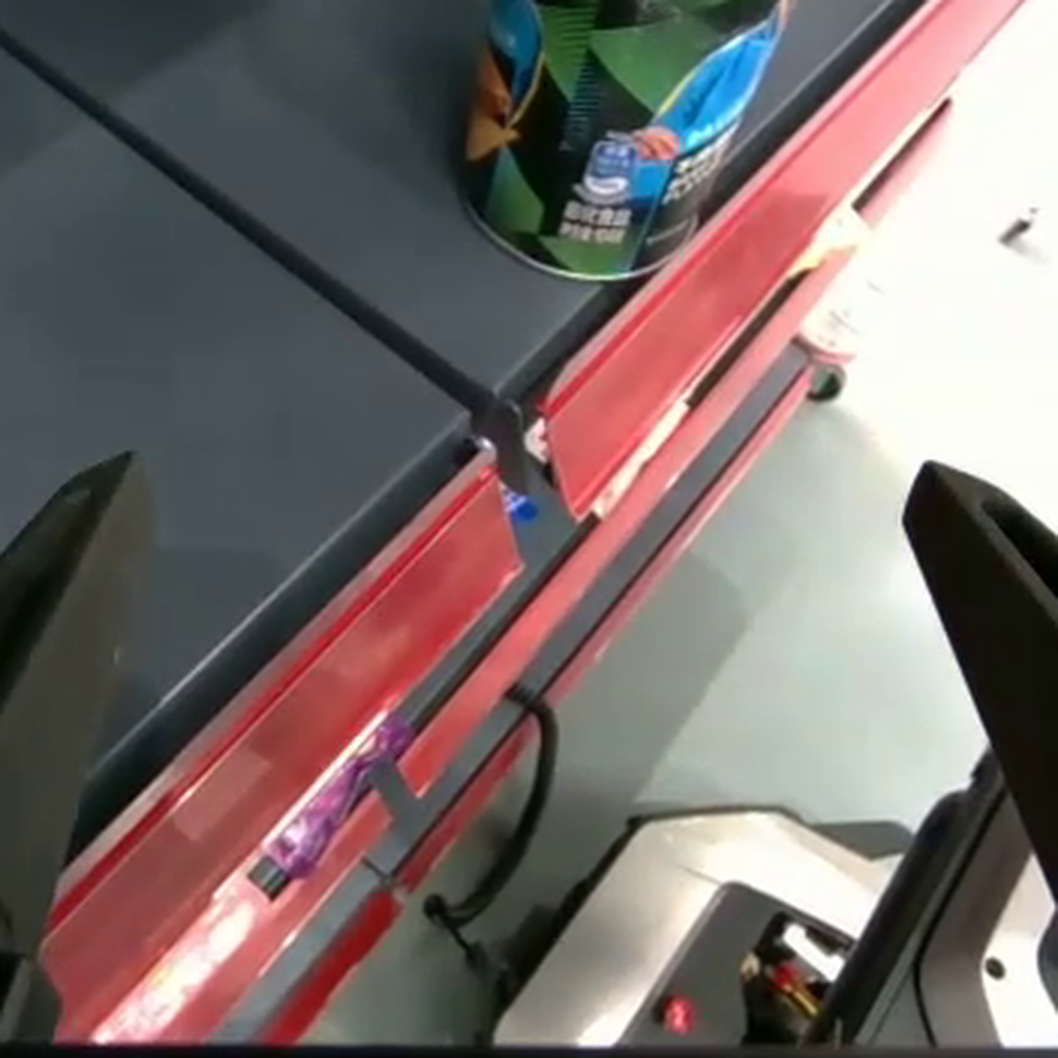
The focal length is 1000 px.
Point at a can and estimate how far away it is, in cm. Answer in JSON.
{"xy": [620, 67], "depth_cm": 21.1}
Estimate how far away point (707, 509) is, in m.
1.321
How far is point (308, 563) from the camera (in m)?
0.219
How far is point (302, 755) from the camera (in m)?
0.226
